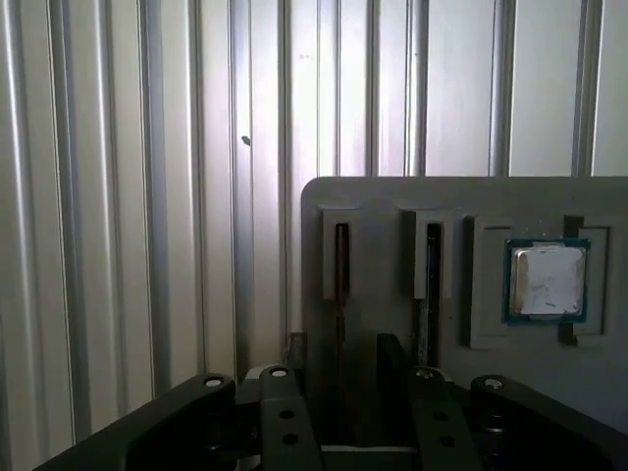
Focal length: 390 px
The square silver processor @ x=548, y=270 measures 0.032 m across.
The camera sees the square silver processor @ x=548, y=270 at a depth of 0.164 m.
